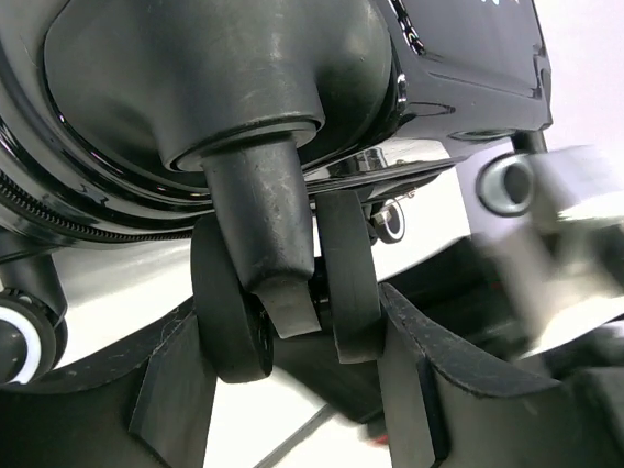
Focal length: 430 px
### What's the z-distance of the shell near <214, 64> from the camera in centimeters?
9.8 cm

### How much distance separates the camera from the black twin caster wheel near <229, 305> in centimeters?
11.3 cm

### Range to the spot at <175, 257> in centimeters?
31.9 cm

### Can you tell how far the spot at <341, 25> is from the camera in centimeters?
11.2 cm

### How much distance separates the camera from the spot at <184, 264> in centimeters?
32.5 cm

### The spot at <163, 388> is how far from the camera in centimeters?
8.4 cm

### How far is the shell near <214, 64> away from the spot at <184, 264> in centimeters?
24.7 cm

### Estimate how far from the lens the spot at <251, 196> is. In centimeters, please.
10.5 cm

